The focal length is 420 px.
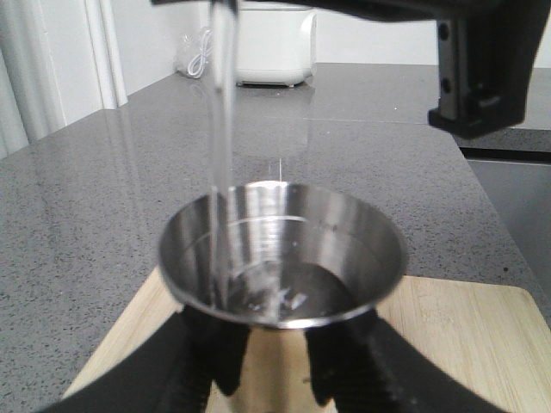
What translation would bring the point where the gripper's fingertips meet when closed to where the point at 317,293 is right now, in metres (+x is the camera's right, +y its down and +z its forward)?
(0.012, -0.004, 0.001)

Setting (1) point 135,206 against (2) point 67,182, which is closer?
(1) point 135,206

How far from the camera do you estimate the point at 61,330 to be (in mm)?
298

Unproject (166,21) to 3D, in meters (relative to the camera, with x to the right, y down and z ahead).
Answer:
(-0.267, -0.408, 1.042)

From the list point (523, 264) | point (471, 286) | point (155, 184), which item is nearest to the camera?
point (471, 286)

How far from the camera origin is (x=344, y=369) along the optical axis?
0.08m

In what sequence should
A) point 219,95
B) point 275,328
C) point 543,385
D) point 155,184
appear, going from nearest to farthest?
point 275,328 < point 219,95 < point 543,385 < point 155,184

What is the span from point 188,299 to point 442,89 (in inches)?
3.65

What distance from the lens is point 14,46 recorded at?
2.015 ft

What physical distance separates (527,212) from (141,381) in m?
0.82

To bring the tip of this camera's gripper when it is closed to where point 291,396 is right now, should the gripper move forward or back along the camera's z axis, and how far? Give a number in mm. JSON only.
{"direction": "back", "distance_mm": 33}

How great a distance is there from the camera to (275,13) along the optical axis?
894mm

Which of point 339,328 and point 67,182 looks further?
point 67,182

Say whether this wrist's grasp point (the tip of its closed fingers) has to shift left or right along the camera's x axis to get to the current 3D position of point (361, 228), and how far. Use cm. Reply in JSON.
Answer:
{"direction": "right", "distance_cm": 2.2}

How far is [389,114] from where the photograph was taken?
0.79 m

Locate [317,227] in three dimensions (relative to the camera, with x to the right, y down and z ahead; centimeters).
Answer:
(1.1, 1.1, 11.7)

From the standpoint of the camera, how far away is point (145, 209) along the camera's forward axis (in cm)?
45.8

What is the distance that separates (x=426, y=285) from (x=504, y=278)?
0.08 meters

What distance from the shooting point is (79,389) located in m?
0.07

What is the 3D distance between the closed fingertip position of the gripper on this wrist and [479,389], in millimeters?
178

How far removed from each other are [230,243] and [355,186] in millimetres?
409

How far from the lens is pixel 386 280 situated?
9.4 centimetres

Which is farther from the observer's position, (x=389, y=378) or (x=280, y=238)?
(x=280, y=238)

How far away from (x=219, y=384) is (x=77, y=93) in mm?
761

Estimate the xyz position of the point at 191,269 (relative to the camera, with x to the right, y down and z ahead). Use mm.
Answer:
(-20, 19, 102)

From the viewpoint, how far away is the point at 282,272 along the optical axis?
4.79 inches

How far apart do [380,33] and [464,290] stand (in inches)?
40.83
